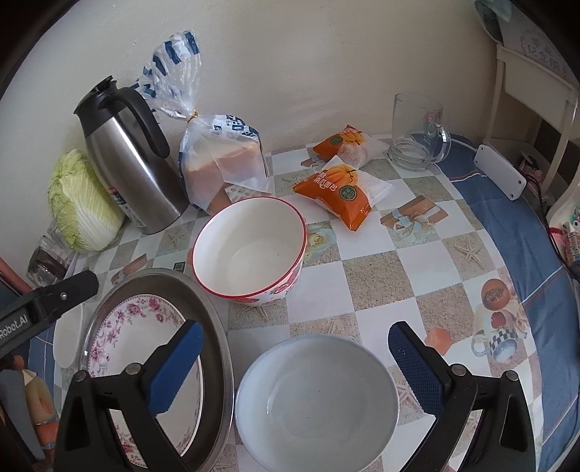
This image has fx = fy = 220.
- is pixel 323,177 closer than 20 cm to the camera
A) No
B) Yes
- A) No
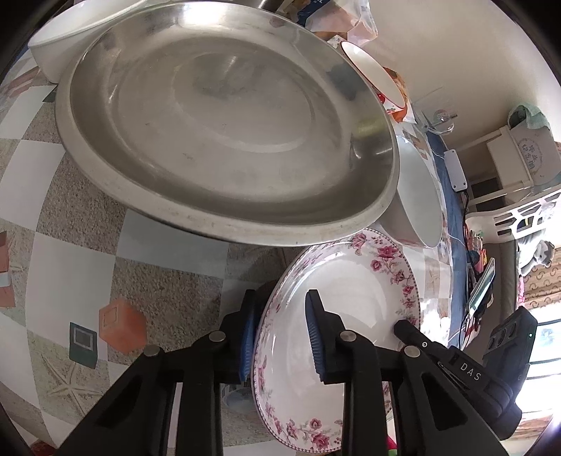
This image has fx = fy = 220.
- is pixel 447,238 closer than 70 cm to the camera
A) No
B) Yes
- B) Yes
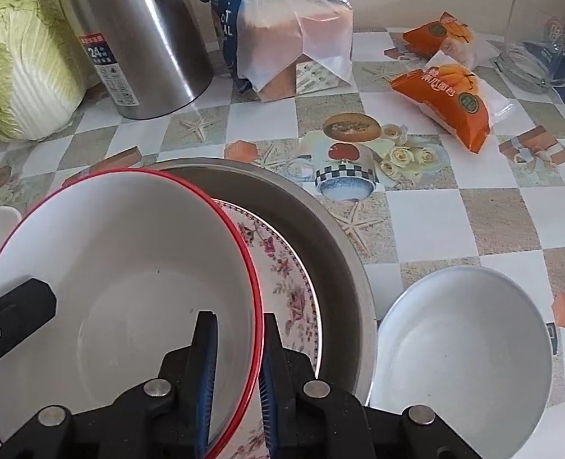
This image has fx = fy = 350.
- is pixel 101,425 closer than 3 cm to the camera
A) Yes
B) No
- B) No
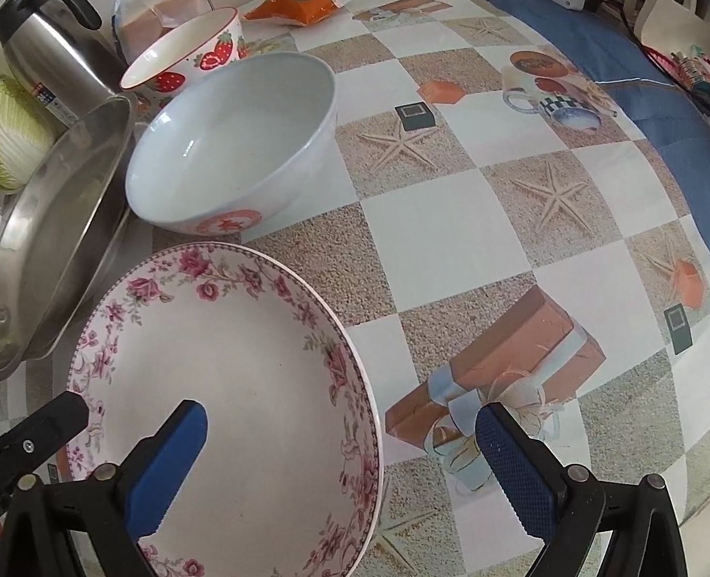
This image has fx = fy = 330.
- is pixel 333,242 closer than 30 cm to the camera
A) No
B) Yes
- B) Yes
